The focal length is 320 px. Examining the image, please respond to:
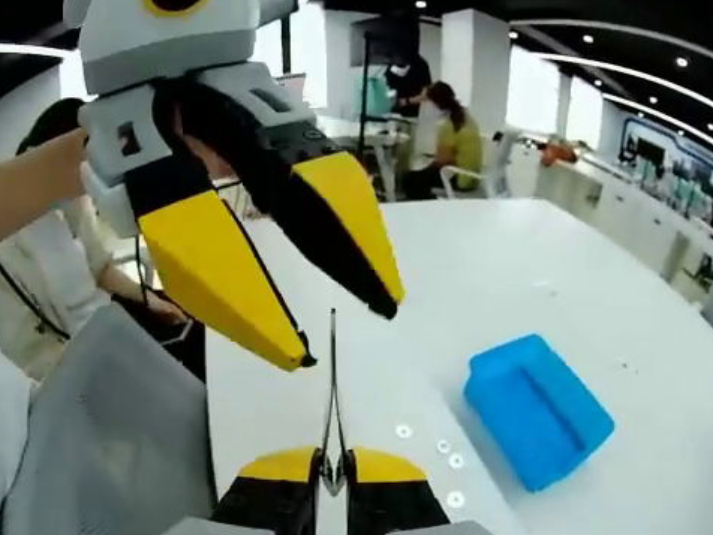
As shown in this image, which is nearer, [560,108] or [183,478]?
[183,478]

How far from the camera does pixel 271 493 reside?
0.063 m

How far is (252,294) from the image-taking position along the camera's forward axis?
67 mm

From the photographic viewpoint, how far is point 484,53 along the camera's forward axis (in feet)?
10.607

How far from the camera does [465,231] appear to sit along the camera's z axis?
28.91 inches

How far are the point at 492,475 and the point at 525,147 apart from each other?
330.9 cm

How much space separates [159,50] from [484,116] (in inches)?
200.80

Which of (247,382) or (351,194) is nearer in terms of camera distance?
(351,194)

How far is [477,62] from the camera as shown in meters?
3.300

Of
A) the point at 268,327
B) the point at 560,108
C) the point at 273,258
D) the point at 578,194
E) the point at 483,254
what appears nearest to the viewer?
the point at 268,327

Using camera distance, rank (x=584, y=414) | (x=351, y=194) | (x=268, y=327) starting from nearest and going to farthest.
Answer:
1. (x=268, y=327)
2. (x=351, y=194)
3. (x=584, y=414)

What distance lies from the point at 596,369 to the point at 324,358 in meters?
0.415

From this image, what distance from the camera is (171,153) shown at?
7.4 centimetres

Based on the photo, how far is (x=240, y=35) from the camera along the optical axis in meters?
0.100

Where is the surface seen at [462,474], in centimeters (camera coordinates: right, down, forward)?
(10.9, 19.9, 25.1)

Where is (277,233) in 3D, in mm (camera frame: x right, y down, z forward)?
(-172, -77, 681)

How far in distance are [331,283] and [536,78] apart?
6.139 m

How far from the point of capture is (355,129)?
2.331 meters

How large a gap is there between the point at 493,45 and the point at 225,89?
4.677 m

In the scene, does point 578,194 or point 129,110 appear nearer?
point 129,110

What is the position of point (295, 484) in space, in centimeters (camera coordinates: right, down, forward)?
(-1.5, 5.7, 6.8)

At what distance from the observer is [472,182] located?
1.983 meters

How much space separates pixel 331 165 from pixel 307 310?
0.386m
